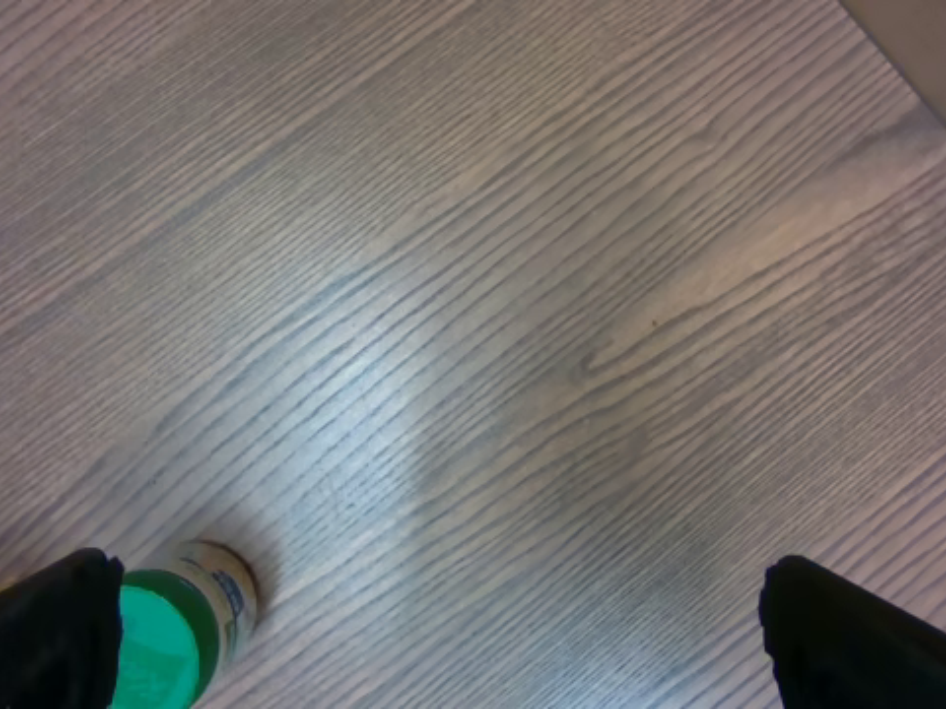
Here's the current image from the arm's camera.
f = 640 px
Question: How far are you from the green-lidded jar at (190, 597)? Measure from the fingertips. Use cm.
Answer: 22.5

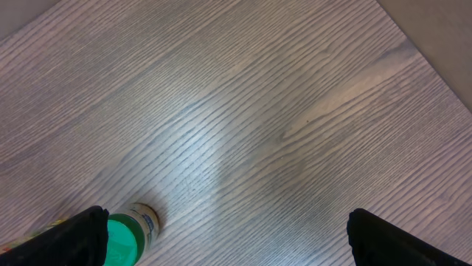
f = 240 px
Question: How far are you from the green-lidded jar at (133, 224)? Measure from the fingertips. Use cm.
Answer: 22.4

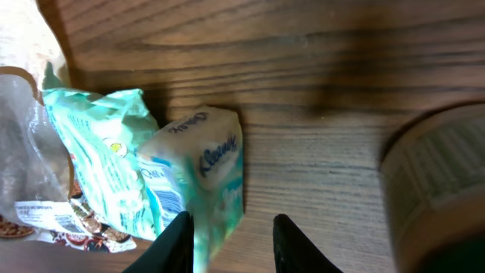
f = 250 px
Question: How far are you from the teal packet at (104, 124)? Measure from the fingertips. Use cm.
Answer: 7.5

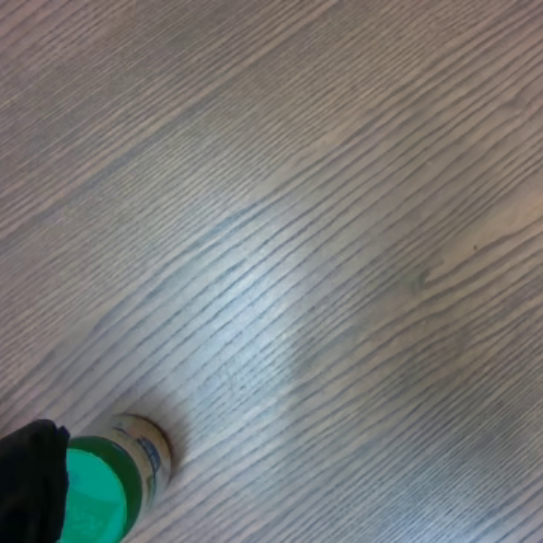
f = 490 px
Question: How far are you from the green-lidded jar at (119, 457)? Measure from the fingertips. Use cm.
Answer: 22.5

